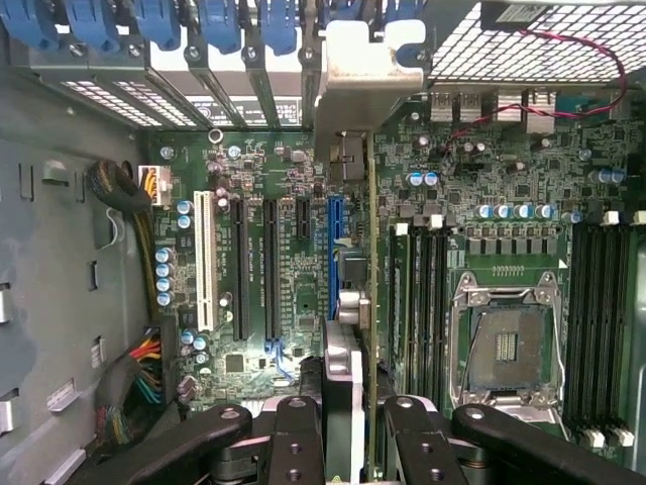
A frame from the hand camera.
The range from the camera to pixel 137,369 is 207 mm.
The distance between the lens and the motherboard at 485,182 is 256 mm.
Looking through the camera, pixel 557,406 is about 269 mm away.
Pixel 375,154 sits 251 mm from the camera.
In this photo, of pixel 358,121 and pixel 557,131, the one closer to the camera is pixel 358,121.
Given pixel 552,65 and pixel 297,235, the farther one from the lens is pixel 297,235.
